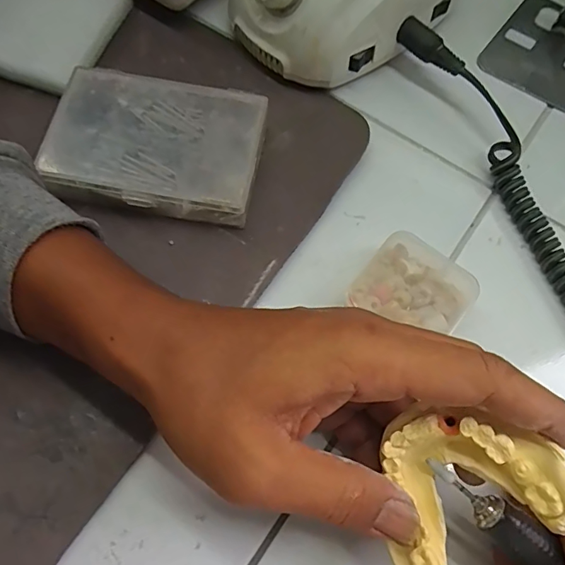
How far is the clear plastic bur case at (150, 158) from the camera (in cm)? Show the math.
Edges: (46, 129), (257, 164)
Physical span ≈ 12.5 cm
Apparent span = √((257 - 46)² + (164 - 129)²) = 214 px
Focal length ≈ 450 px
Depth = focal length · physical span / apparent span = 450 · 12.5 / 214 = 26.3 cm
